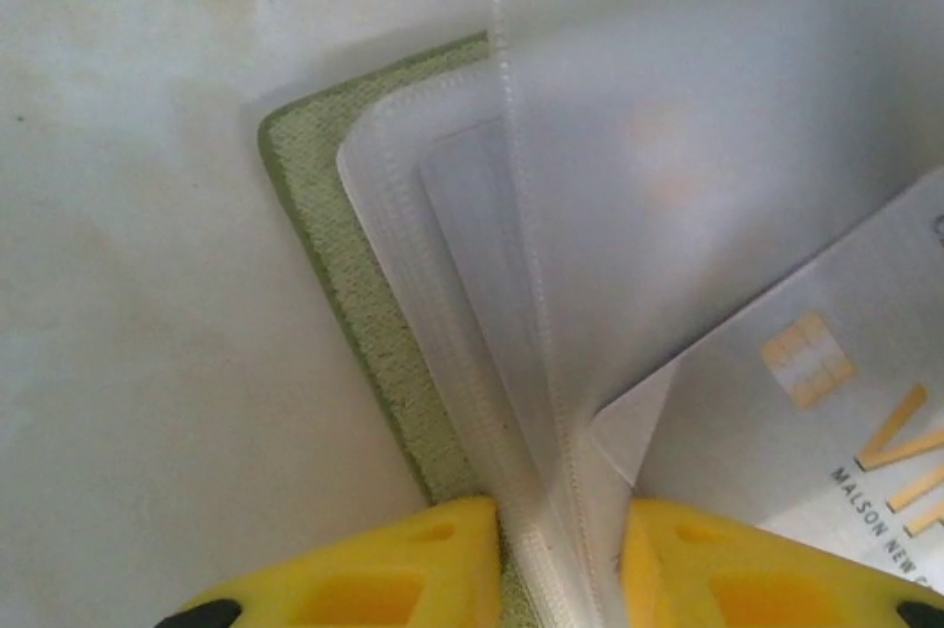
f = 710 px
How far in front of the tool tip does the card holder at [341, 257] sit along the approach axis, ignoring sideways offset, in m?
about 0.009 meters

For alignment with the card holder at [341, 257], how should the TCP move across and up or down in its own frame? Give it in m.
0.028 meters left, 0.036 meters up

